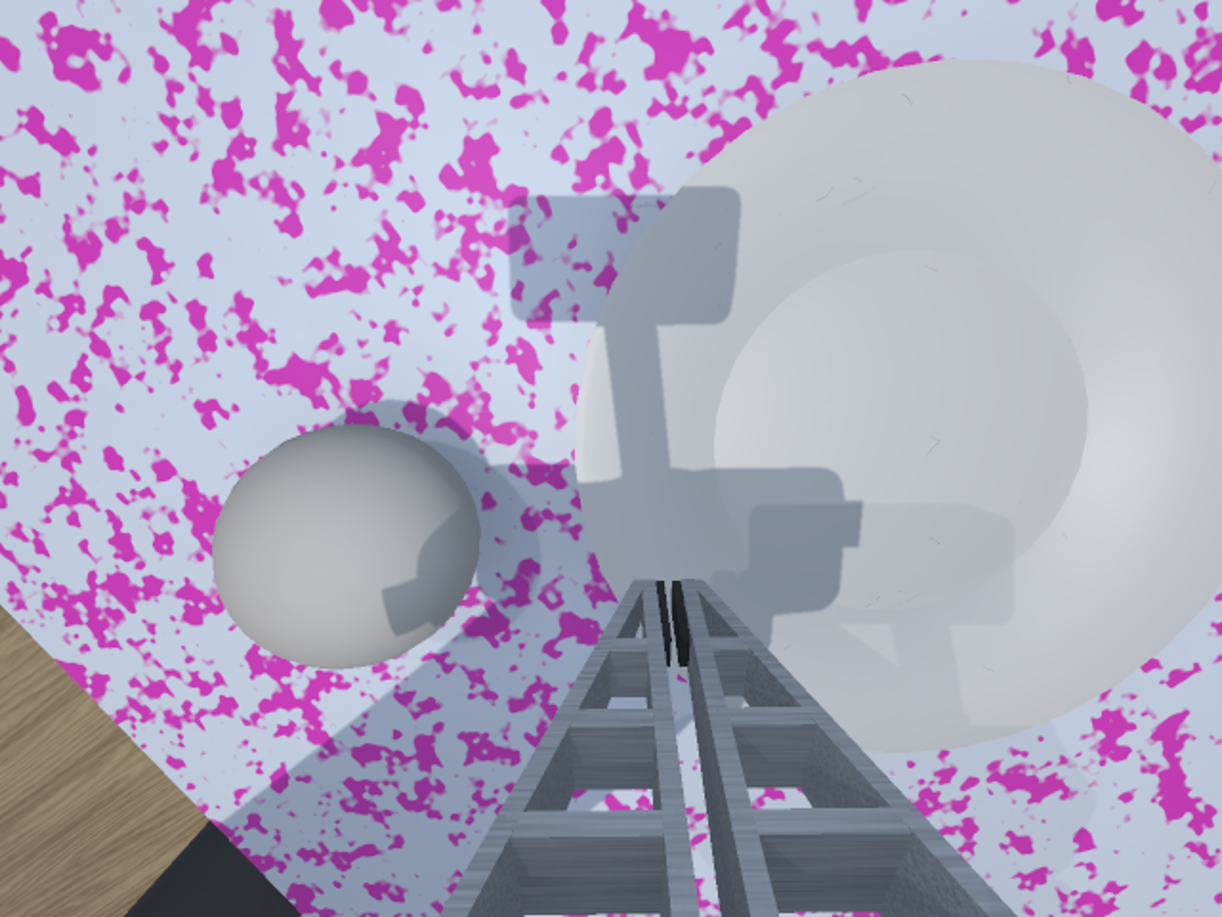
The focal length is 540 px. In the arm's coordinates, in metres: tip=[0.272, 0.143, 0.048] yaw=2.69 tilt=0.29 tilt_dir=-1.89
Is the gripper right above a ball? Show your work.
Ball: at (346, 547)
Where the gripper would land: (654, 502)
Offset right in the picture ≈ -0.071 m
Offset up in the picture ≈ 0.004 m
Picture right, in the arm's axes = (cos(yaw), sin(yaw)) = (cos(2.69), sin(2.69)) = (-0.900, 0.436)
Picture up, in the arm's axes = (-sin(yaw), cos(yaw)) = (-0.436, -0.900)
Move = offset right × picture right + offset up × picture up = -0.071 × (-0.900, 0.436) + 0.004 × (-0.436, -0.900) = (0.062, -0.035) m
New position = tip + move = (0.272, 0.143) + (0.062, -0.035) = (0.334, 0.108) m
Length of the move = √(0.062² + (-0.035)²) = 0.071 m
Lined up (within 0.02 m)? 0.071 ≥ 0.02, so no
